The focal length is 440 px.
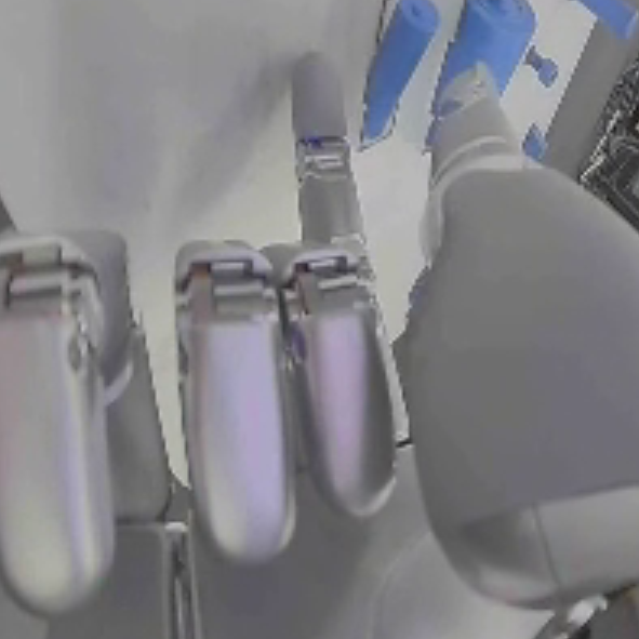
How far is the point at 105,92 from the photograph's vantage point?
0.321 feet

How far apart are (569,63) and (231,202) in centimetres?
29.3

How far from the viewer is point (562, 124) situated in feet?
1.297

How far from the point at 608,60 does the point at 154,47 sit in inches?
19.72

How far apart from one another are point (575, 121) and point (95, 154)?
1.668 feet

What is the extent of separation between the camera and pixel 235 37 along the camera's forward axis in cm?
10.9

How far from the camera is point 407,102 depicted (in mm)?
172

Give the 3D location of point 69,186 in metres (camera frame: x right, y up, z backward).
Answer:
(-0.069, 0.025, -0.109)

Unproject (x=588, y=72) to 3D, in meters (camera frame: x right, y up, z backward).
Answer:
(0.272, 0.195, -0.355)

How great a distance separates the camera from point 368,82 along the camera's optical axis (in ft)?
0.490

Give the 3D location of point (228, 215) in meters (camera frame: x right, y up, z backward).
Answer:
(-0.033, 0.029, -0.158)

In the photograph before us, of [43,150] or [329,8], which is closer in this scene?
[43,150]

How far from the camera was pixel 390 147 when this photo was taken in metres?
0.198

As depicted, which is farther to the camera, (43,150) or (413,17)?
(413,17)

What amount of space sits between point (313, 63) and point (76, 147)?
0.071 metres

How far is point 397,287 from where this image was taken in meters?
0.324

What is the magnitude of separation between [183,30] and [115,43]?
0.70 inches

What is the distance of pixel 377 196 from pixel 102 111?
146 mm

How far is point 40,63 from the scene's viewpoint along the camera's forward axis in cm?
8.3

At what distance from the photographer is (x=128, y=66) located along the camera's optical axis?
3.82 inches
